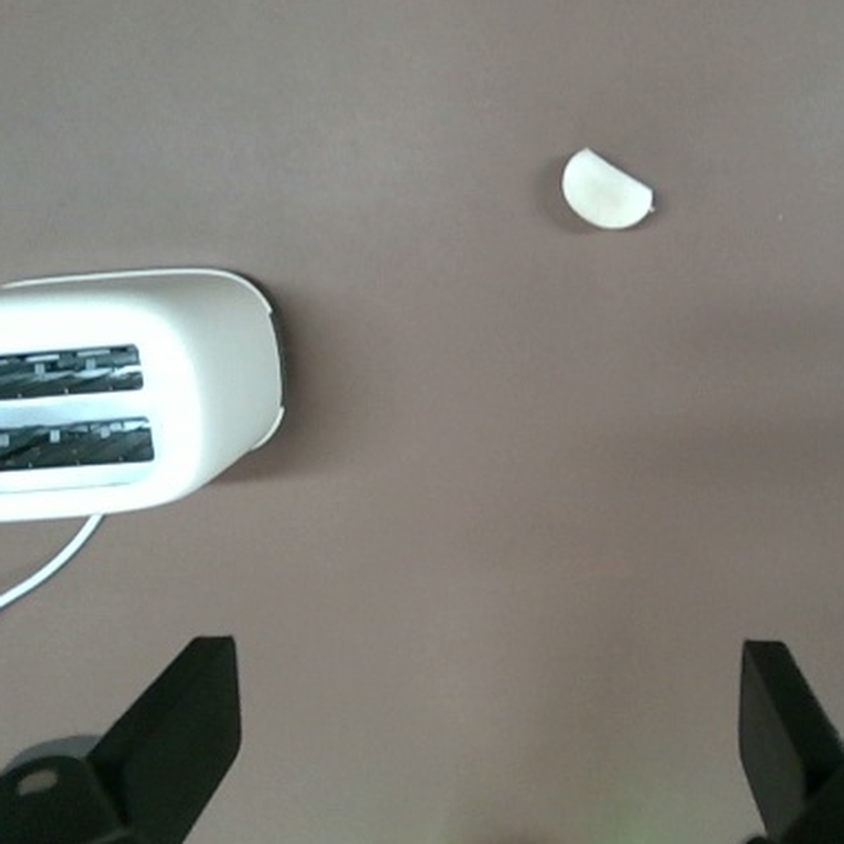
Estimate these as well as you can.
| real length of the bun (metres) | 0.06 |
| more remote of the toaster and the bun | bun |
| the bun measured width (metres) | 0.04 |
